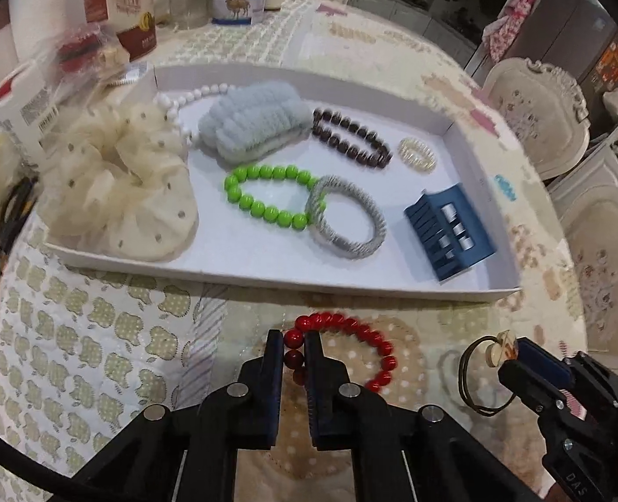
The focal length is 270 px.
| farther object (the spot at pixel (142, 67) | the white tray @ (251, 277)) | spot at pixel (142, 67) |
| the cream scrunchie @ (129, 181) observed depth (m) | 0.130 |
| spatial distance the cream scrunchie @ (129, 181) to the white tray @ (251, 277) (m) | 0.097 |
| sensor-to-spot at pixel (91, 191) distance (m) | 0.114 |
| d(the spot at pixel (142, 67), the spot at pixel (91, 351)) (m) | 0.345 |
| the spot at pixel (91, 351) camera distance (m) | 0.113 |
